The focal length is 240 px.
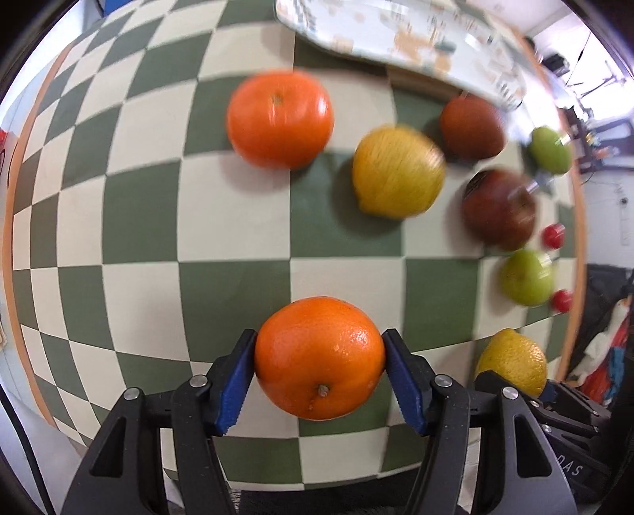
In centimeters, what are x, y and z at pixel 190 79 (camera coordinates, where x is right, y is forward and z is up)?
(-9.8, 12.2, 14.3)

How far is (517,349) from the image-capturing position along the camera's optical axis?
125 millimetres

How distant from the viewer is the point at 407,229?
0.493 feet

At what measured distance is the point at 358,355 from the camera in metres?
0.089

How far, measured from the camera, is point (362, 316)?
0.340 feet

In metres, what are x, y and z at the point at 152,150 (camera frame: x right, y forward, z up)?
(-0.115, 0.125, 0.082)

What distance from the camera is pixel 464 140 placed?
125 millimetres

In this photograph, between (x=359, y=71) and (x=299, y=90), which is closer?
(x=299, y=90)

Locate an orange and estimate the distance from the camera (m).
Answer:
(319, 358), 0.085 m

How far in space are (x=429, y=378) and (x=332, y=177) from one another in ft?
0.397

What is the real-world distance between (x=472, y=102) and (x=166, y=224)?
0.210 meters

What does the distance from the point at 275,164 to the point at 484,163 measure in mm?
169

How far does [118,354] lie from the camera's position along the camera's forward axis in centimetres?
13.2

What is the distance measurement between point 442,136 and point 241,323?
0.645 ft

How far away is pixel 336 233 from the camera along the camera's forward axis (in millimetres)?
145

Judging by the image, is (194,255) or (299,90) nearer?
(299,90)

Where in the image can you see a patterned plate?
(396, 38)

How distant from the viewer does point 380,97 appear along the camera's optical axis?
5.55 inches
